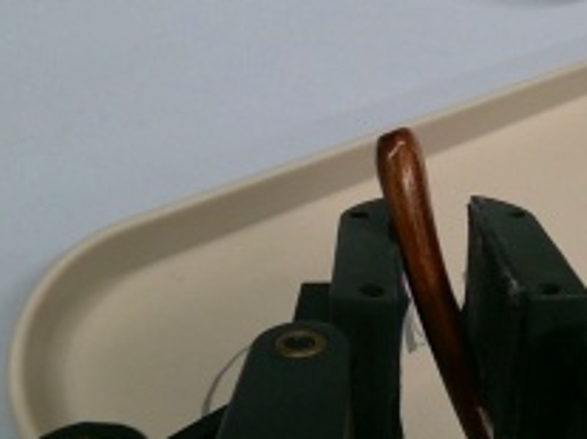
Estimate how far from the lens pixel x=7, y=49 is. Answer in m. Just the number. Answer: 0.188
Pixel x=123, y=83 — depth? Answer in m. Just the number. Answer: 0.189
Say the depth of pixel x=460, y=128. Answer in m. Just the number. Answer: 0.193
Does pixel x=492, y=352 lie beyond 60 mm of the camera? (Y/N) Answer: Y
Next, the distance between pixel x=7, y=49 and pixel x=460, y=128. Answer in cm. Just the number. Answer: 13.3
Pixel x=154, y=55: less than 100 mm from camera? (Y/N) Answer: N
